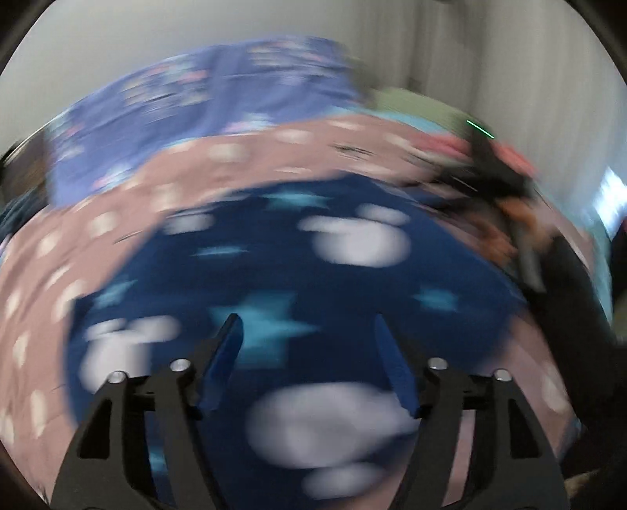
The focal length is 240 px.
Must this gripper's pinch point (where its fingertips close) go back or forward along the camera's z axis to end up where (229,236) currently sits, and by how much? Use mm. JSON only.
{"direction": "forward", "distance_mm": 95}

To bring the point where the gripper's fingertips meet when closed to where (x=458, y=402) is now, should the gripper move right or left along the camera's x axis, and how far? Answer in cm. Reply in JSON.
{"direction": "right", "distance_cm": 4.3}

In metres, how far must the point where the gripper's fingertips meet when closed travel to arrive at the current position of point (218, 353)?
0.06

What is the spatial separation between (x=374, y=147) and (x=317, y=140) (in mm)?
166

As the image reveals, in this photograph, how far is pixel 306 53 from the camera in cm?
88.0

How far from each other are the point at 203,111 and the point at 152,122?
0.21 meters

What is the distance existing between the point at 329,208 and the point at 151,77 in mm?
1012

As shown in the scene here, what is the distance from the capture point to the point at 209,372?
0.07 meters

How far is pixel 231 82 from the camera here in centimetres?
78.4

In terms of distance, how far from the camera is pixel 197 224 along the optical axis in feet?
0.80

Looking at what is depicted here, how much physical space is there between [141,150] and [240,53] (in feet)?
1.95

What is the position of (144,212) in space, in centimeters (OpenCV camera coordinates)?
(-41.3, -10.7, 49.3)

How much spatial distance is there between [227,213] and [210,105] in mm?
822

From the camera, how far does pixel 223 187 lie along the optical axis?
504 millimetres

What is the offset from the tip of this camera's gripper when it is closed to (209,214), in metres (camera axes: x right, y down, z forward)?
(-0.114, -0.081, 0.124)

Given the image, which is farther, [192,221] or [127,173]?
[127,173]

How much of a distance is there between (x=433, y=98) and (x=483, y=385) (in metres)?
1.35

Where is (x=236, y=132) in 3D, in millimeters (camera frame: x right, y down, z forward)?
(-295, -486, 840)

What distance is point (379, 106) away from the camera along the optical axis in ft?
3.41

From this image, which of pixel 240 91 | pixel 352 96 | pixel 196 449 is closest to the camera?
pixel 196 449

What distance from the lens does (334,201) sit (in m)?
0.26

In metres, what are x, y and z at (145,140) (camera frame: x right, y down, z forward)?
(-0.632, -0.441, 0.693)

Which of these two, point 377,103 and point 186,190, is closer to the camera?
point 186,190

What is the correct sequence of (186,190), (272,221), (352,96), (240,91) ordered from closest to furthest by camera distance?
(272,221) < (186,190) < (240,91) < (352,96)

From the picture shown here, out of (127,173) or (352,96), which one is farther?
(352,96)

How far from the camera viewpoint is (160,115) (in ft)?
2.27

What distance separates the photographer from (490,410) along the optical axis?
4.9cm
